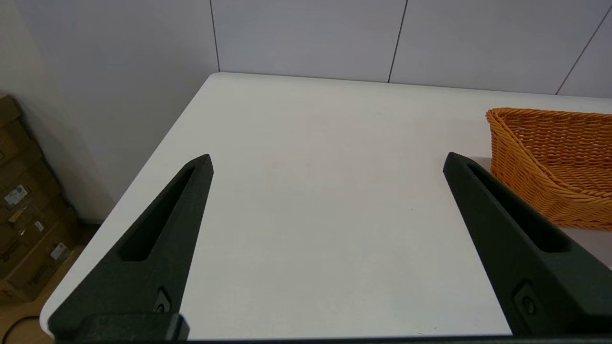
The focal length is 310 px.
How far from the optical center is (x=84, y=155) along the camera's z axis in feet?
2.691

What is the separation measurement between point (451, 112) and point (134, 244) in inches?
26.17

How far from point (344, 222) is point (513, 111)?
314 millimetres

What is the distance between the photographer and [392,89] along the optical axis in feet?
2.269

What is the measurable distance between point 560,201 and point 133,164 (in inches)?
36.11

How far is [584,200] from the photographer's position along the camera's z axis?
0.324 metres

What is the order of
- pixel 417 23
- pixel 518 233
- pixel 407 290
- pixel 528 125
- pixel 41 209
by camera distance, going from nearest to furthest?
pixel 518 233, pixel 407 290, pixel 528 125, pixel 417 23, pixel 41 209

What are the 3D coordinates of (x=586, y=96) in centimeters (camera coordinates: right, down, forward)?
(67.3, -19.5, 74.5)

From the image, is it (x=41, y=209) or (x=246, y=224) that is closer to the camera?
(x=246, y=224)

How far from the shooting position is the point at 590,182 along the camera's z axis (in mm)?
482

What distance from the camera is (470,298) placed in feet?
1.056

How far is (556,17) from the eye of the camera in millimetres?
619

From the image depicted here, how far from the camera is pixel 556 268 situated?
0.069 metres

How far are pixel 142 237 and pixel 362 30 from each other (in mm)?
649

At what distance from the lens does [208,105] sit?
56.3cm

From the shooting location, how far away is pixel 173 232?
0.079 metres

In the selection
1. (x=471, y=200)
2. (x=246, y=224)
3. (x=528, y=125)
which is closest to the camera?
(x=471, y=200)

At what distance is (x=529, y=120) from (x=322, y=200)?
344mm

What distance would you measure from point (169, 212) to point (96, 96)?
788mm

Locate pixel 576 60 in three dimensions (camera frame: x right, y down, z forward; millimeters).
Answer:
(594, -258, 683)

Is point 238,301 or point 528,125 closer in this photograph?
point 238,301

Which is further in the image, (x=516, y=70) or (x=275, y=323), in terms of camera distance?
(x=516, y=70)

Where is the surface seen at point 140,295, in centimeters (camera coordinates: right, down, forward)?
(-3.5, 2.5, 6.3)
